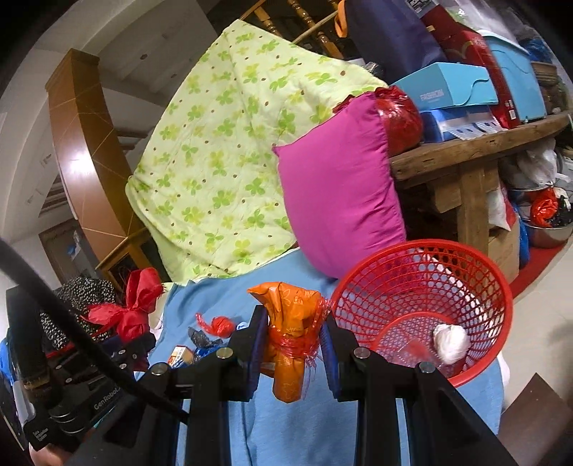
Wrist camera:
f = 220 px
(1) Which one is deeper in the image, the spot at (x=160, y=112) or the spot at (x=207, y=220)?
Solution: The spot at (x=160, y=112)
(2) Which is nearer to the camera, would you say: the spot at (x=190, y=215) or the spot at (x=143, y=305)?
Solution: The spot at (x=143, y=305)
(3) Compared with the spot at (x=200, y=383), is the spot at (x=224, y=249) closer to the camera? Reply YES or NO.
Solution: NO
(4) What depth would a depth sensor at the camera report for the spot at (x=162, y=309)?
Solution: 93 cm
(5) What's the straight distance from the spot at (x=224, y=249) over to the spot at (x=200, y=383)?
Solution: 104 cm
